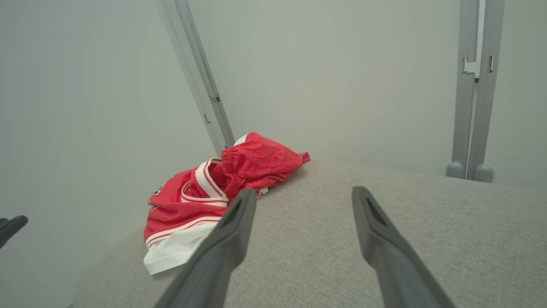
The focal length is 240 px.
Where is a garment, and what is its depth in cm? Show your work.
Pixel: (211, 196)
Endpoints: (146, 246), (275, 141)
Span in pixels = sqrt((275 - 146)^2 + (246 - 141)^2) = 166 px
Actual span: about 27.6 cm
Distance from the camera = focal length * actual span / span in pixels = 240 * 27.6 / 166 = 39.9 cm
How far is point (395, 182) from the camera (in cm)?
40.1
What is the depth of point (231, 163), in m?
0.431
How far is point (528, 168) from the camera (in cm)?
55.4
